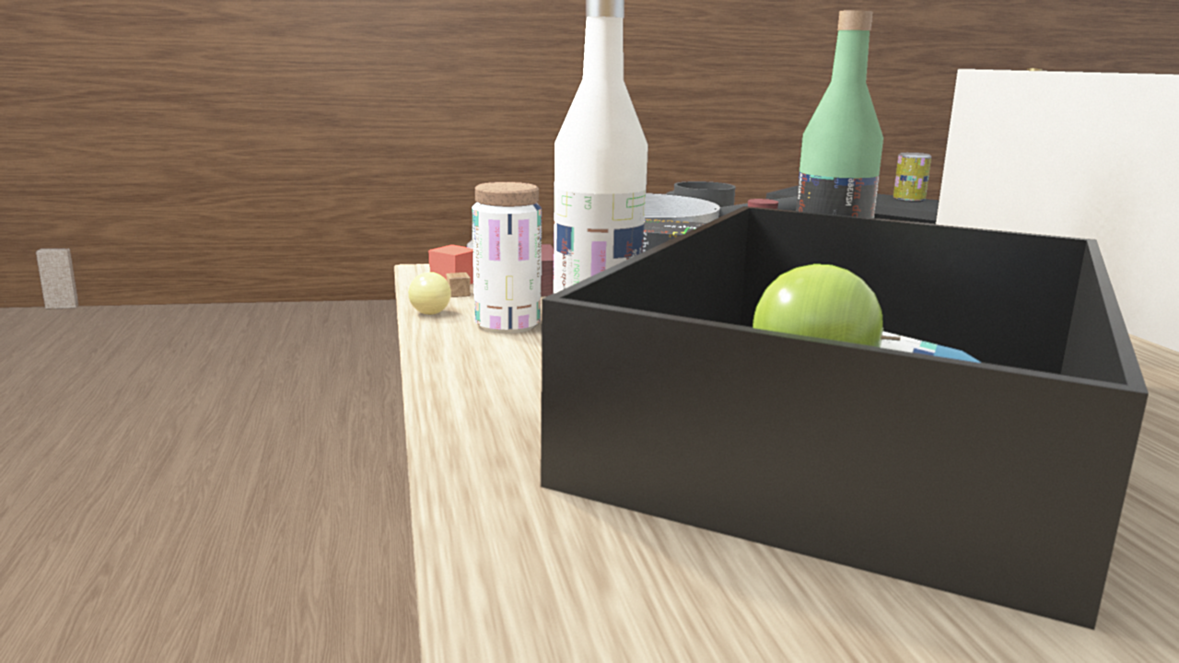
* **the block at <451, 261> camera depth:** 98.3cm.
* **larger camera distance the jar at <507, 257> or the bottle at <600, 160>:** The jar.
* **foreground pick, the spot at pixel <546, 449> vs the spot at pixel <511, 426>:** The spot at pixel <546, 449>.
